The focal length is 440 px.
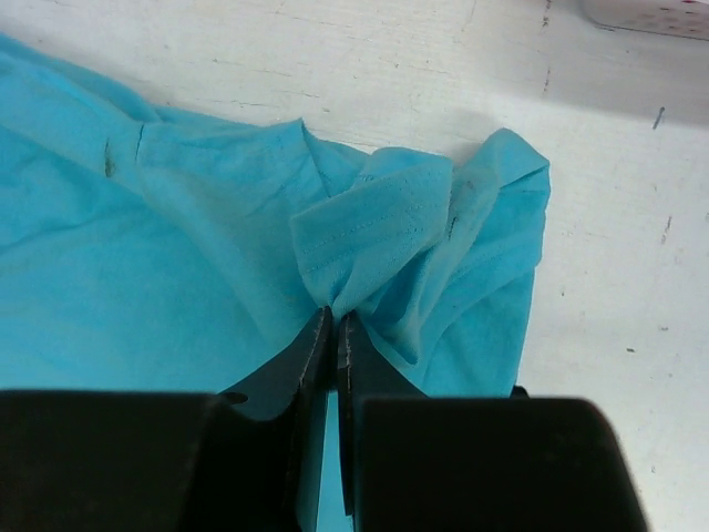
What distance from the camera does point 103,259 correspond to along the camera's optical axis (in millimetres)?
220

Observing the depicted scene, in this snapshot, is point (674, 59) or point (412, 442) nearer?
point (412, 442)

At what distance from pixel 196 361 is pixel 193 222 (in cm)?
7.4

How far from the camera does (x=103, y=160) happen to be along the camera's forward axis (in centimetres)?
20.2

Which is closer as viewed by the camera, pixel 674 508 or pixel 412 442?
pixel 412 442

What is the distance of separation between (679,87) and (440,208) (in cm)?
16.7

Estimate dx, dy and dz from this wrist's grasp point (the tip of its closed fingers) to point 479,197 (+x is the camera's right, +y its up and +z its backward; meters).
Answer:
(0.059, 0.048, -0.034)

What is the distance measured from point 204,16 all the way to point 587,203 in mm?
226

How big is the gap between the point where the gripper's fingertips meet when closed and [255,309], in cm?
6.3

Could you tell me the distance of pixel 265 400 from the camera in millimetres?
74

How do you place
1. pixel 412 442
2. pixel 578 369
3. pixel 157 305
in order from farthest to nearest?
pixel 578 369 → pixel 157 305 → pixel 412 442

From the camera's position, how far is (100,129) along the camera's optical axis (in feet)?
0.656

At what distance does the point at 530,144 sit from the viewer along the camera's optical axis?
0.753ft

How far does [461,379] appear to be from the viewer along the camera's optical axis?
0.753ft

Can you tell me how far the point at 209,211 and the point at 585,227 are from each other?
7.68 inches

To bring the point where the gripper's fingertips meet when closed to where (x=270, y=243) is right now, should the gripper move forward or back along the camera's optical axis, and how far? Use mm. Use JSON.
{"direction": "forward", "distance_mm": 49}

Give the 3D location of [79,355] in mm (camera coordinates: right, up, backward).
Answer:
(-143, -43, -222)

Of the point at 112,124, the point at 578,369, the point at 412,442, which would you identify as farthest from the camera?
the point at 578,369

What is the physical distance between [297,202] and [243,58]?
89 mm

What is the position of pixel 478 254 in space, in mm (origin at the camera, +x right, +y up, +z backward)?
(58, 9, -205)

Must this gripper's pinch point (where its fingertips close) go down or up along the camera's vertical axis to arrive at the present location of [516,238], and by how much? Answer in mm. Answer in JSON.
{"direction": "up", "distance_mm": 33}

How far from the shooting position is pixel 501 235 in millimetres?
208

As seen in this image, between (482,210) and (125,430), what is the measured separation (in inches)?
6.77

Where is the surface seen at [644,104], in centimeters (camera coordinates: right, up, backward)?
(15.3, 8.9, -22.7)

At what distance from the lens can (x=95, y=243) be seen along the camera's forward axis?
8.67 inches

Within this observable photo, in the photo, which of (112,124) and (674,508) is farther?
(674,508)

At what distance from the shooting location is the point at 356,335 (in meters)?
0.118
